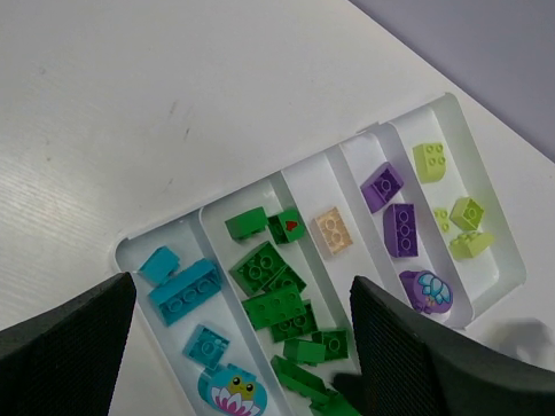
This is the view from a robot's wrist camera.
Operator: camera to the point at column 63, row 339 longer than camera to the peach brick near column 331, row 229?
(A) No
(B) Yes
Robot: (A)
Operator: how far behind the point at column 326, row 323, depth-wise, is the point at column 498, row 63?
(A) 85mm
(B) 134mm
Robot: (A)
Operator: Depth estimate for the point at column 314, row 240, please.
(A) 156mm
(B) 87mm
(C) 278mm
(D) 495mm
Robot: (D)
Operator: depth check: the point at column 120, row 394 vs the point at column 331, row 182, which is farther
(A) the point at column 331, row 182
(B) the point at column 120, row 394
Robot: (A)
Operator: Please estimate how far the point at column 63, row 339 lies from the peach brick near column 331, row 229.
(A) 611mm
(B) 409mm
Robot: (B)
Operator: If I'm looking through this camera, how far away is the point at column 216, row 201?
(A) 290mm
(B) 716mm
(C) 456mm
Robot: (C)
